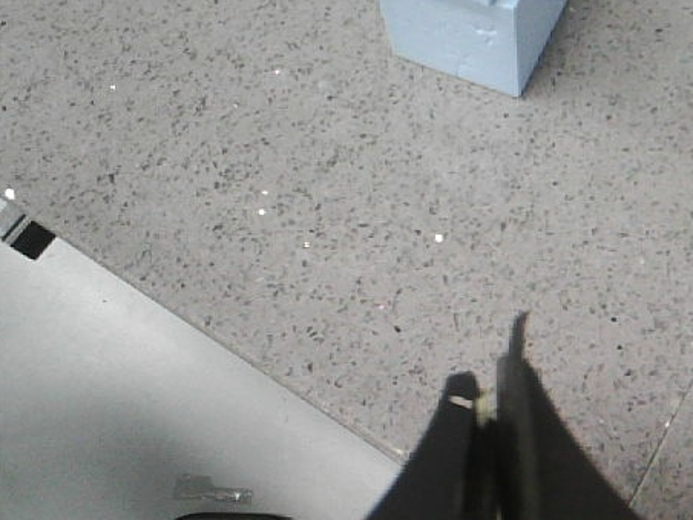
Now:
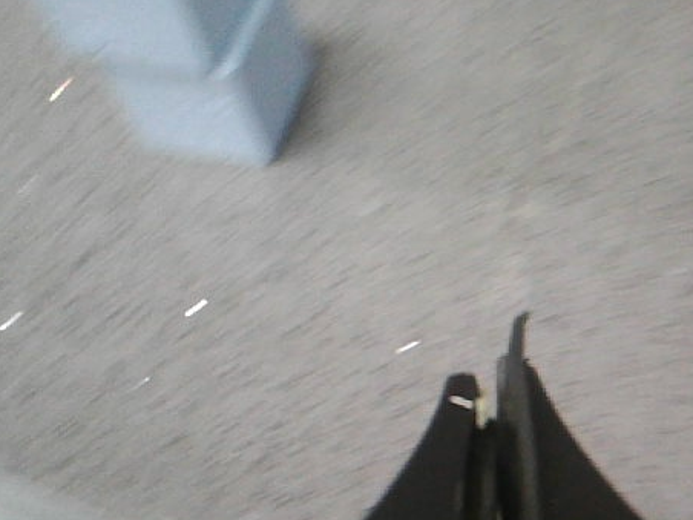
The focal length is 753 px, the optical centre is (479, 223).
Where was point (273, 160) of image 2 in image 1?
[524, 92]
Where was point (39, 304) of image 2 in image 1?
[285, 202]
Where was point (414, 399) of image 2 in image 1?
[659, 389]
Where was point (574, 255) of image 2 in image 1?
out of view
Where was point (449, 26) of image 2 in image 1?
out of view
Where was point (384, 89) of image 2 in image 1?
[651, 30]
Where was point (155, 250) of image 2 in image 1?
[401, 168]
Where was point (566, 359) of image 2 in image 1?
out of view
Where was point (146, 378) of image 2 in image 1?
[386, 302]
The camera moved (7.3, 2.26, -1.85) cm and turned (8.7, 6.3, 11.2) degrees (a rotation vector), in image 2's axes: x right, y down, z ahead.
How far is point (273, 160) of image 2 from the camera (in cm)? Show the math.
Same point in image 1: (524, 92)
Lens distortion: small
With the camera's turn undone = (524, 92) rotated by (-8.7, -6.3, -11.2) degrees = (427, 209)
Parallax in x = 427 - 273 = 154 px
Pixels from centre = 427 - 479 = -52 px
Depth = (focal length * move right - pixels from centre * move ahead) / parallax = (753 * 7.3 - (-52) * (-1.85)) / 154 = (5496.9 - 96.2) / 154 = 5400.7 / 154 = 35.1 cm
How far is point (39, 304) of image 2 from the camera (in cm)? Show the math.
Same point in image 1: (285, 202)
Lens distortion: small
With the camera's turn undone = (285, 202) rotated by (-8.7, -6.3, -11.2) degrees = (202, 366)
Parallax in x = 202 - 39 = 163 px
Pixels from centre = 202 - 479 = -277 px
Depth = (focal length * move right - pixels from centre * move ahead) / parallax = (753 * 7.3 - (-277) * (-1.85)) / 163 = (5496.9 - 512.45) / 163 = 4984.45 / 163 = 30.6 cm
